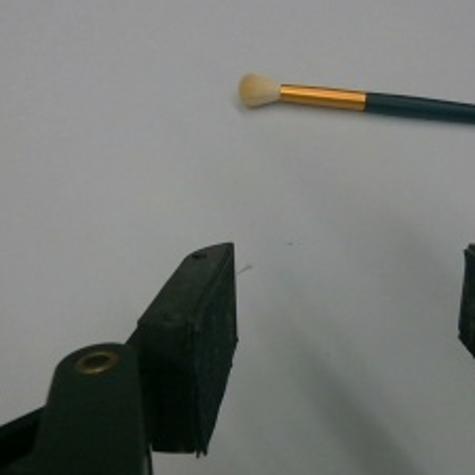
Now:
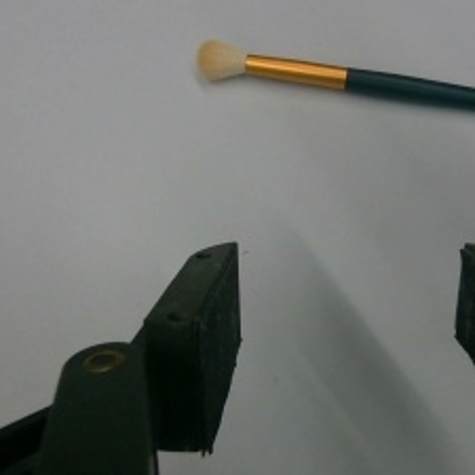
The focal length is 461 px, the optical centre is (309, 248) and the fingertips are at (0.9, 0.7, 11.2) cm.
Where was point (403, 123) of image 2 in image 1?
[415, 135]
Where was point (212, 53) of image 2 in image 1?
[251, 84]
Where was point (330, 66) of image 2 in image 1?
[351, 91]
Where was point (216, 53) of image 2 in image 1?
[255, 84]
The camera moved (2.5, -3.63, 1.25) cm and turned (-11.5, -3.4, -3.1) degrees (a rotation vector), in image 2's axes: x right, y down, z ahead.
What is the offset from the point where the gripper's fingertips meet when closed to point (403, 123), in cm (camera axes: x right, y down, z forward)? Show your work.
Same point in image 1: (415, 135)
Lens distortion: small
Without the rotation = (415, 135) rotated by (11.5, 3.4, 3.1) degrees = (462, 35)
Disparity in y = 35 - 123 = -88 px
Pixels from centre = 35 - 248 = -213 px
Depth = (focal length · move down - pixels from centre · move ahead) / disparity = (461 · (-3.63) - (-213) · 1.25) / (-88) = (-1673.43 - (-266.25)) / (-88) = -1407.18 / (-88) = 16.0 cm
Right of the camera = (x - centre x) · depth / focal length = (403 - 309) · 16.0 / 461 = 3.3 cm
Down from the camera = (y - centre y) · depth / focal length = (123 - 248) · 16.0 / 461 = -4.3 cm
From the fingertips = (right, down, depth) - fingertips = (3.3, -4.3, 16.0) - (0.9, 0.7, 11.2) = (2.4, -5.0, 4.8) cm
Is that point where the fingertips would close? no
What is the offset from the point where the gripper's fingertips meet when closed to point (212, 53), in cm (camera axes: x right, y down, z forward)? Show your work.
Same point in image 1: (251, 84)
Lens distortion: small
Without the rotation = (251, 84) rotated by (11.5, 3.4, 3.1) degrees = (287, -31)
Disparity in y = -31 - 53 = -84 px
Pixels from centre = -31 - 248 = -279 px
Depth = (focal length · move down - pixels from centre · move ahead) / disparity = (461 · (-3.63) - (-279) · 1.25) / (-84) = (-1673.43 - (-348.75)) / (-84) = -1324.68 / (-84) = 15.8 cm
Right of the camera = (x - centre x) · depth / focal length = (212 - 309) · 15.8 / 461 = -3.3 cm
Down from the camera = (y - centre y) · depth / focal length = (53 - 248) · 15.8 / 461 = -6.7 cm
From the fingertips = (right, down, depth) - fingertips = (-3.3, -6.7, 15.8) - (0.9, 0.7, 11.2) = (-4.2, -7.4, 4.6) cm
Is that point where the fingertips would close? no
